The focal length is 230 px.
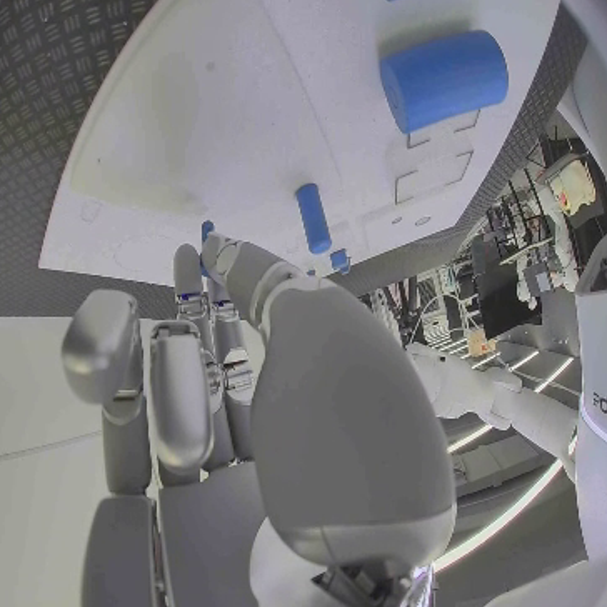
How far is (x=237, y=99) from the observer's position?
0.09 meters

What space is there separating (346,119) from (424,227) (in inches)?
9.74

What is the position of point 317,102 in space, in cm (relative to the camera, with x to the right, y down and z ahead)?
(1.0, -8.7, 10.4)

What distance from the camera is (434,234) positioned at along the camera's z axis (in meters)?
0.37

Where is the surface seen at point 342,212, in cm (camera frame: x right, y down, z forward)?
(4.0, -7.3, 22.0)

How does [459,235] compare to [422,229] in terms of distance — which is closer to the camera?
[422,229]

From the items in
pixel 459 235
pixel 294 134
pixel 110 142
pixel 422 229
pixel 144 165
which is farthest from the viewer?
pixel 459 235

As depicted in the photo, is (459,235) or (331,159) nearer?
(331,159)

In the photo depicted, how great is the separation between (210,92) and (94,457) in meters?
1.15

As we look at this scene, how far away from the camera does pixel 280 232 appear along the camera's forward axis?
0.22m

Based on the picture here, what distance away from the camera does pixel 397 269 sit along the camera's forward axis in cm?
55.4

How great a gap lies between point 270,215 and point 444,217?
268mm

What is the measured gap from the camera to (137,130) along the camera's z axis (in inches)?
2.90

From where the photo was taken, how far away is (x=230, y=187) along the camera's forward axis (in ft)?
0.46

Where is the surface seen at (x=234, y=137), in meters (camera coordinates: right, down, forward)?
(-0.035, -0.073, 0.105)

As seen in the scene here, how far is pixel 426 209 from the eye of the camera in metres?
0.25

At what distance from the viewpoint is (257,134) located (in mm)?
110

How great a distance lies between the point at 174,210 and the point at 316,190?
10.1cm

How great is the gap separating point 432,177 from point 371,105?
85 mm

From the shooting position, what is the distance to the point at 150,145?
0.277 ft

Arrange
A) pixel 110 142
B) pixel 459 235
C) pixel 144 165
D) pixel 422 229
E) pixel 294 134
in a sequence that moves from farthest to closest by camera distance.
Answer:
1. pixel 459 235
2. pixel 422 229
3. pixel 294 134
4. pixel 144 165
5. pixel 110 142

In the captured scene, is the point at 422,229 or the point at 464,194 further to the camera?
the point at 422,229

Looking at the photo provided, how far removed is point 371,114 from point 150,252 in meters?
0.19
